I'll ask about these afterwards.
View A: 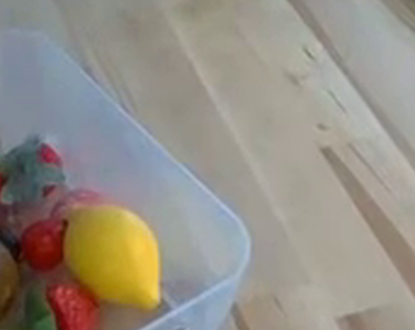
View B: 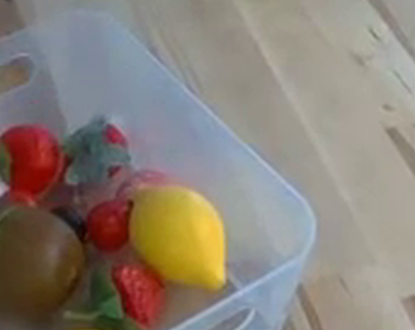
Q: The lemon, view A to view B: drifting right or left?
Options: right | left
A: right
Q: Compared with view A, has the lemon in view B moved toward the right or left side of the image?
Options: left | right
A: right
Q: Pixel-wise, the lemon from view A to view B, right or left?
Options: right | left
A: right
